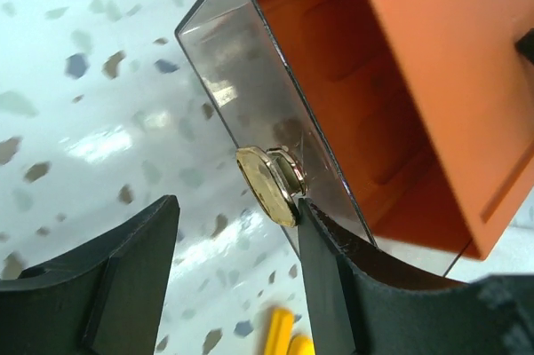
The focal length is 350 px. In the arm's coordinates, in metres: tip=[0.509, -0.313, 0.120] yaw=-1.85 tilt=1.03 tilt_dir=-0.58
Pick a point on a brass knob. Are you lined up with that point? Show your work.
Brass knob: pixel (274, 175)
Where the gripper would land, going straight down: (174, 197)
Gap right in the picture ≈ 0.009 m
Gap up in the picture ≈ 0.012 m
Picture right, in the arm's axes = (cos(yaw), sin(yaw)) = (cos(-1.85), sin(-1.85)) = (-0.276, -0.961)
Picture up, in the arm's axes = (-sin(yaw), cos(yaw)) = (0.961, -0.276)
Move = gap right * picture right + gap up * picture up = 0.009 * (-0.276, -0.961) + 0.012 * (0.961, -0.276) = (0.009, -0.012) m
Target = tip + move = (0.509, -0.313) + (0.009, -0.012) = (0.518, -0.325) m
Distance to move = sqrt(0.009^2 + (-0.012)^2) = 0.015 m
Lined up (within 0.02 m)? 0.015 < 0.02, so yes
